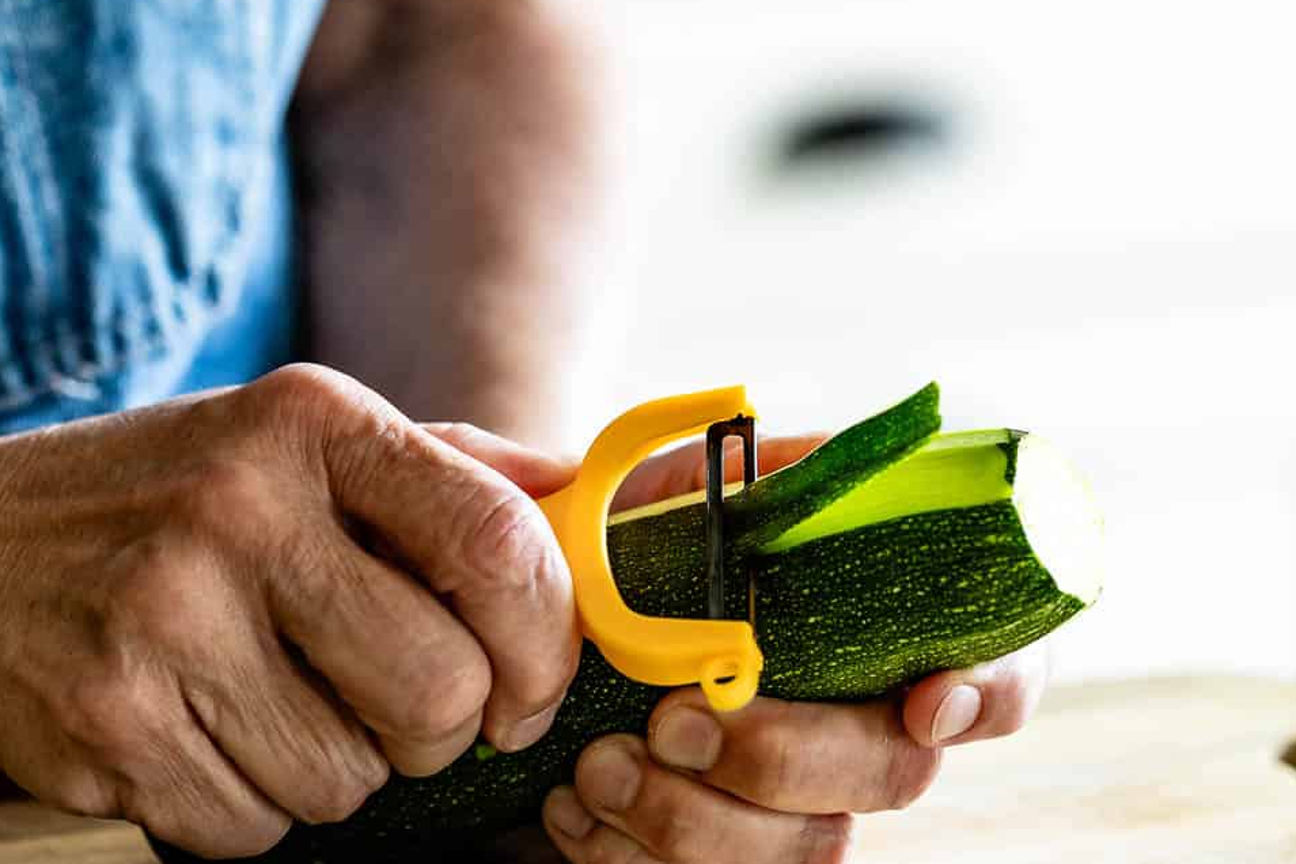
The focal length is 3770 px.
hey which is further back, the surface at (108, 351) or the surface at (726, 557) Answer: surface at (108, 351)
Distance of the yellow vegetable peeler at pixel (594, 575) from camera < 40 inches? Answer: yes
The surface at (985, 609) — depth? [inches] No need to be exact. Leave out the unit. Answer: 28
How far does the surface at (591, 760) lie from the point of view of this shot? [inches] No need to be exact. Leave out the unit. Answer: 29
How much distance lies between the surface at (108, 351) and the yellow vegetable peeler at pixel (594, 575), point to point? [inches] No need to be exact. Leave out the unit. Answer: 9
